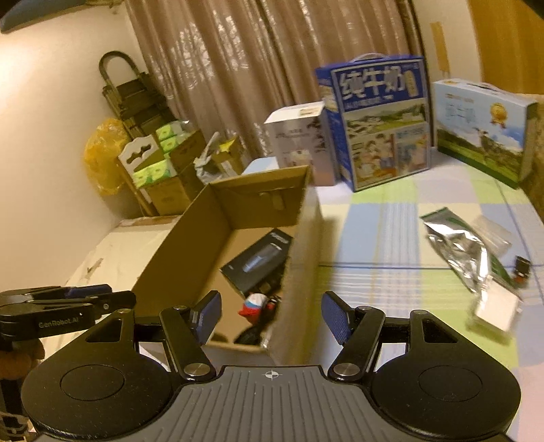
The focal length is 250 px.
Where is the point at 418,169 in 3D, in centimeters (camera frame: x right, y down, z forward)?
(35.5, -15.9, 52.8)

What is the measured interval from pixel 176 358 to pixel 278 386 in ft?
0.10

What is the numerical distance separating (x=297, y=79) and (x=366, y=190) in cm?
114.8

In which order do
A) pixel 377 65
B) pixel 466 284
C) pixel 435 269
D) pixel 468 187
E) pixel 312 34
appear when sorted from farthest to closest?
pixel 312 34, pixel 468 187, pixel 377 65, pixel 435 269, pixel 466 284

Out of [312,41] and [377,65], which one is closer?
[377,65]

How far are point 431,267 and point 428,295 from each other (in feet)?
0.17

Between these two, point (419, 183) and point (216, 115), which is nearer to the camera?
point (419, 183)

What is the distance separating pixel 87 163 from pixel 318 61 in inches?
61.33

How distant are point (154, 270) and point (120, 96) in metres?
1.78

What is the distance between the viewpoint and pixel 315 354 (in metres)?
0.30

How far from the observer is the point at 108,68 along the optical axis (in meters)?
1.32

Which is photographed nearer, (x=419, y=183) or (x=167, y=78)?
(x=419, y=183)

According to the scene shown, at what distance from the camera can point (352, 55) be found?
114.7 centimetres

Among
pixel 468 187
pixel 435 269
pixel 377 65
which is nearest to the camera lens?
pixel 435 269

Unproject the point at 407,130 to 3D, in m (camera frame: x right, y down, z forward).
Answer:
(0.296, -0.229, 0.466)

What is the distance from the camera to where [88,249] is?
139.4 centimetres

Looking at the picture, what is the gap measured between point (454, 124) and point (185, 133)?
1409mm

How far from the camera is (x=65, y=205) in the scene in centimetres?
121.9

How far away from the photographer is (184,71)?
1509 mm

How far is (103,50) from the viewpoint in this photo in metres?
1.21

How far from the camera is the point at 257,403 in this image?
4.6 centimetres

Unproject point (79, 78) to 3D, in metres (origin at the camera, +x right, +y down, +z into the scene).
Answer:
(-1.323, -1.077, 1.118)

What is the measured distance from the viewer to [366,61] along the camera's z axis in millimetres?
381
